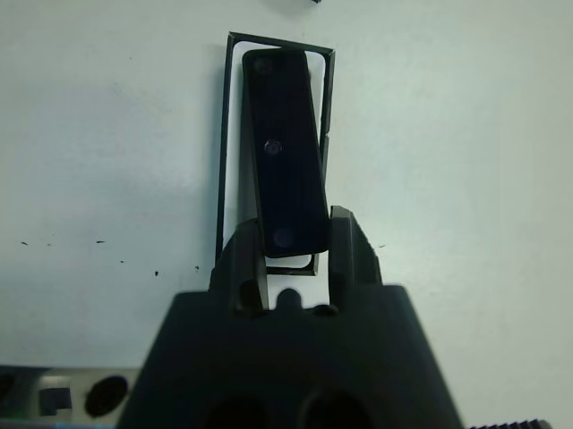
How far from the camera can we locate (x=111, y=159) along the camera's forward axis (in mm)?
132

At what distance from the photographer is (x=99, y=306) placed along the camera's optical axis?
13.8 cm

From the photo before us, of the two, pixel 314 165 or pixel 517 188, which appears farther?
pixel 517 188

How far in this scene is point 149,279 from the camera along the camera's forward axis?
0.139 meters

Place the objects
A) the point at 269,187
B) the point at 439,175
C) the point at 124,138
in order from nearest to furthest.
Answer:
1. the point at 269,187
2. the point at 124,138
3. the point at 439,175

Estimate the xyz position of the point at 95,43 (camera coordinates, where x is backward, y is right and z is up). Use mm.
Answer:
(-127, -98, 91)

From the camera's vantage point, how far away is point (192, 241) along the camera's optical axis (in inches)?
5.53

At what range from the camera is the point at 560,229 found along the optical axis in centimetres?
16.8

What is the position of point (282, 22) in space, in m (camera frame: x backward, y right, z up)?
(-0.136, -0.007, 0.106)

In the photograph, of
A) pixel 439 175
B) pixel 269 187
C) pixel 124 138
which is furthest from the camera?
pixel 439 175

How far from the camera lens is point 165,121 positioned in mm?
133

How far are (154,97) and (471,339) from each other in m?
0.228

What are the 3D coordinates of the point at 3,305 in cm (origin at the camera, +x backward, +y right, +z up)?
(-13.2, -15.2, -3.9)

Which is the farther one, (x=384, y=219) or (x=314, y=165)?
(x=384, y=219)

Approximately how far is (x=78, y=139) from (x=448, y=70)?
200mm

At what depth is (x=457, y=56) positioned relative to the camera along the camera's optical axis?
0.149 metres

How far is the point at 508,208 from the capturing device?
0.162 metres

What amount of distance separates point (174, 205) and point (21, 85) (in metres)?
0.093

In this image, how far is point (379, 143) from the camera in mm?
148

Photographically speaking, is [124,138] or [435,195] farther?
[435,195]

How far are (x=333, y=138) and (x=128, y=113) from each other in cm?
10.4

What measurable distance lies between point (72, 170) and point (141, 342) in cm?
9.5

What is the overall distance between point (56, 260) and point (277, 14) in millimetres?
169
